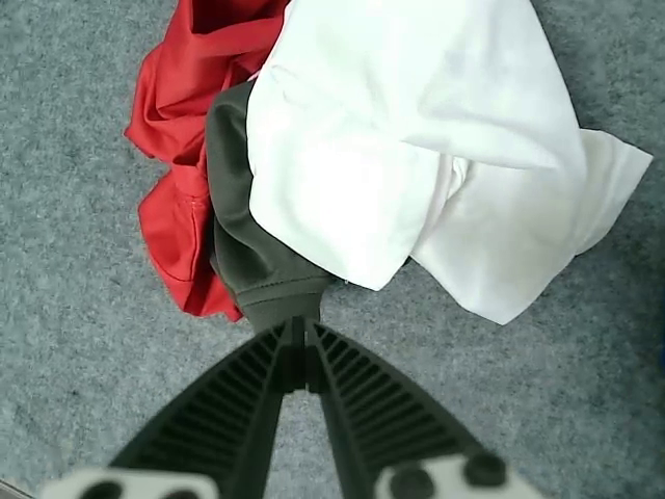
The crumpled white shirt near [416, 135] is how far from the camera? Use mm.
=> Approximately 181 millimeters.
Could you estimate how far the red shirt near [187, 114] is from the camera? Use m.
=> I'd estimate 0.269 meters.
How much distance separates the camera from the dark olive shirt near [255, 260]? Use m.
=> 0.223 meters, roughly.
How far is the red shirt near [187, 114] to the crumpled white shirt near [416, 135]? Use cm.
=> Looks like 14.9 centimeters.
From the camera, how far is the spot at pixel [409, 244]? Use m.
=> Approximately 0.204 meters.
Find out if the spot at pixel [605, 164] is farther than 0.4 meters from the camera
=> no
